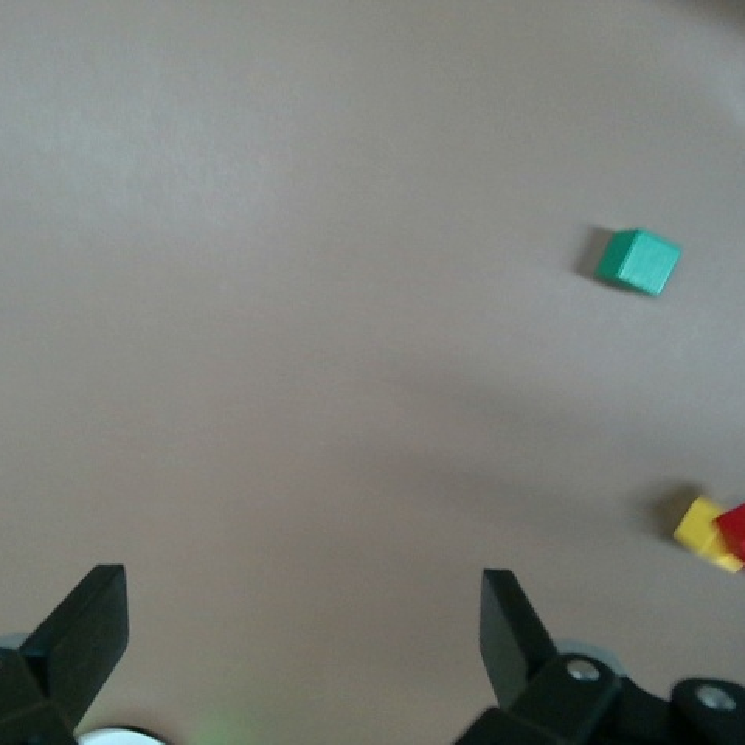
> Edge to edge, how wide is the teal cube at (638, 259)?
Around 6.4 centimeters, I'd say.
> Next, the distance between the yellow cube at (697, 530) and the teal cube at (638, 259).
Straight line: 30.5 centimeters.
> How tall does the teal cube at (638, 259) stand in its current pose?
Its top is 4.0 centimeters up.
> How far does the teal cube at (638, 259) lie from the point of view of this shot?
It's roughly 57.4 centimeters from the lens.
